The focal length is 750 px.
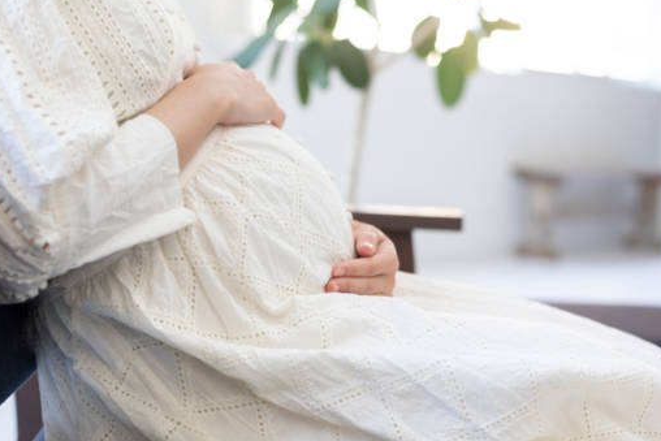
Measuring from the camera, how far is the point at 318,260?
0.87 m

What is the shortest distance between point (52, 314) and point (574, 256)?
195 inches

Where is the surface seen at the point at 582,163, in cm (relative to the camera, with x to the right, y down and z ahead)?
(193, -44, 580)

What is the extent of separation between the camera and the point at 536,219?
16.9 ft

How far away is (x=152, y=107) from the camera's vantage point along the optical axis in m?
0.80

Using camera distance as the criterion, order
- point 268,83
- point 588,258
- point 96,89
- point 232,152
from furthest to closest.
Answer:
point 588,258
point 268,83
point 232,152
point 96,89

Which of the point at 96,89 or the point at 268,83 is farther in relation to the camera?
the point at 268,83

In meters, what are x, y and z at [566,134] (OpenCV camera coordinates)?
(1.76, -0.64, 5.65)

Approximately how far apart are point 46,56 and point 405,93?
4099 millimetres

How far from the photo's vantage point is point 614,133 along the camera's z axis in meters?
5.99

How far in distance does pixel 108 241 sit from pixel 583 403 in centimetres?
50

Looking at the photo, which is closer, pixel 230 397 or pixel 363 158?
pixel 230 397

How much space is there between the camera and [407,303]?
2.77ft

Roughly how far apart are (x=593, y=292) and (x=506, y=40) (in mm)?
1984

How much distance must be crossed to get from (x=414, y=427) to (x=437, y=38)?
2.11 metres

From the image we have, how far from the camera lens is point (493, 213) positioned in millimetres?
5142

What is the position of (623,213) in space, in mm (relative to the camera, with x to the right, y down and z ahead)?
(2381, -52, 6136)

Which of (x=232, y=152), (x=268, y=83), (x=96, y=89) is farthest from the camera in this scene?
(x=268, y=83)

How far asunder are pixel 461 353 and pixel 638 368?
189 mm

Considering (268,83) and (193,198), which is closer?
(193,198)

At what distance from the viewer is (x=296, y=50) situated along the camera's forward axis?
4.10 meters

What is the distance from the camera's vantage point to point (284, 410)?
745 mm

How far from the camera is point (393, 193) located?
4624mm
